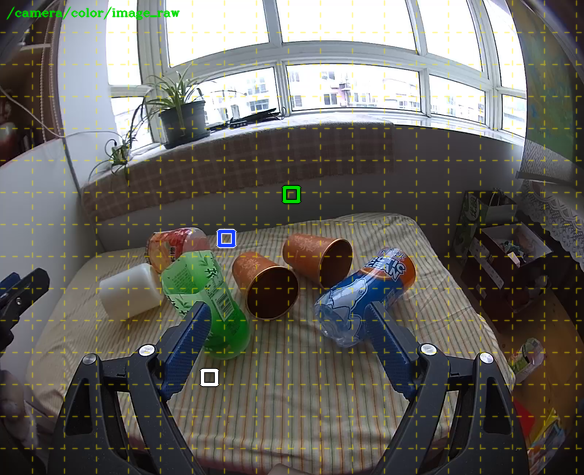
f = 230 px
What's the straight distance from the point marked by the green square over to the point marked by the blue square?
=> That's roughly 190mm.
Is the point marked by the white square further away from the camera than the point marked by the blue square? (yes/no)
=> no
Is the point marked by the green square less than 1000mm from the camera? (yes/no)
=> yes
